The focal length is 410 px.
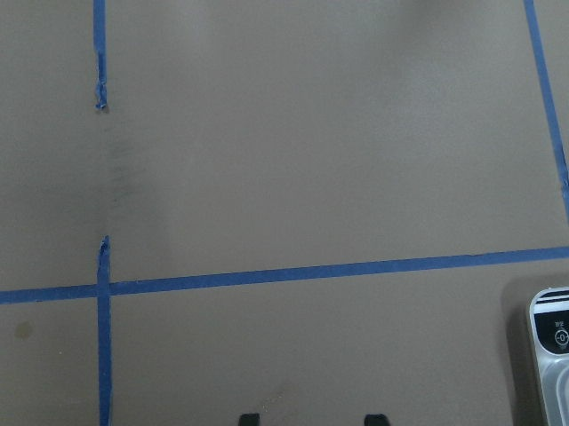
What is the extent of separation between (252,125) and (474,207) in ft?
0.672

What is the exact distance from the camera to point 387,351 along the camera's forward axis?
0.336 meters

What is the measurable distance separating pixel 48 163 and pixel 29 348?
14.6cm

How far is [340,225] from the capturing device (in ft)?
1.143

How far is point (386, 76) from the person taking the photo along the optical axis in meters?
0.372

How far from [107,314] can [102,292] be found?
0.70 inches

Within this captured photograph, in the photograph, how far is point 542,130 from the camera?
376mm

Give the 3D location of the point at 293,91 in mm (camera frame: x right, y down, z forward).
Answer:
(8, -109, 363)

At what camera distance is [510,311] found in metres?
0.349

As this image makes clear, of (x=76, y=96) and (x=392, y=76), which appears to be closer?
(x=76, y=96)

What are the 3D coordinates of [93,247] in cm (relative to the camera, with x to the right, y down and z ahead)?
(-15.2, 2.5, 33.0)

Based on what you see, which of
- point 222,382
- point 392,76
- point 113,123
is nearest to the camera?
point 222,382

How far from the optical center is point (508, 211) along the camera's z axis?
36.2cm

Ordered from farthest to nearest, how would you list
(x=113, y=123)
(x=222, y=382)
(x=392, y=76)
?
(x=392, y=76)
(x=113, y=123)
(x=222, y=382)

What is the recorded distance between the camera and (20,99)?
342 millimetres

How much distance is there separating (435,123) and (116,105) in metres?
0.277

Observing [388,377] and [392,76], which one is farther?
[392,76]

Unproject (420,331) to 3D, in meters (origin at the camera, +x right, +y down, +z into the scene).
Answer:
(0.111, 0.096, 0.340)

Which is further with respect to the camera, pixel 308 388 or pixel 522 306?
pixel 522 306

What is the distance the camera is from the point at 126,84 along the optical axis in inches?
13.84

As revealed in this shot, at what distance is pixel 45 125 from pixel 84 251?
111 millimetres

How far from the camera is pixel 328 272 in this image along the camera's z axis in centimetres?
34.2

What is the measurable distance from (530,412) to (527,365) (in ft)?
0.122
